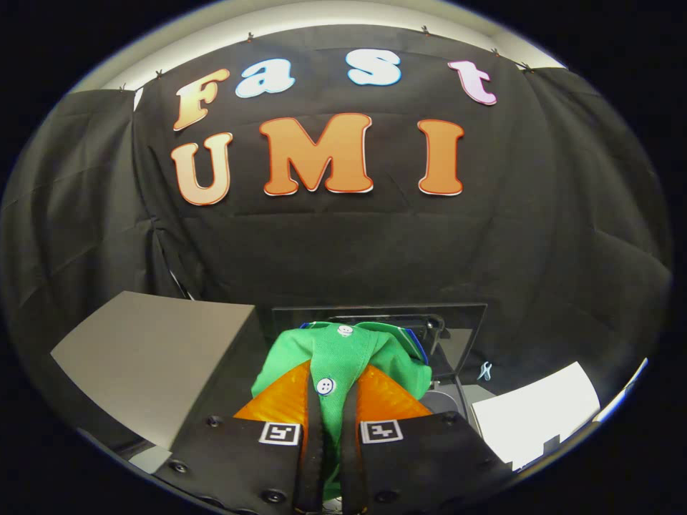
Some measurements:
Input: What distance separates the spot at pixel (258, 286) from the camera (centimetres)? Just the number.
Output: 98.4
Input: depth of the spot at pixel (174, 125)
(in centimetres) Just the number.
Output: 62.5
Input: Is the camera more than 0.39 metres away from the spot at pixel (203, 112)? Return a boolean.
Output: True
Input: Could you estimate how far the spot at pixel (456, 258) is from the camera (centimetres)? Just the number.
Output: 88.2
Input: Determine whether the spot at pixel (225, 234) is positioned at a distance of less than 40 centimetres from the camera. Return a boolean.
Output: False
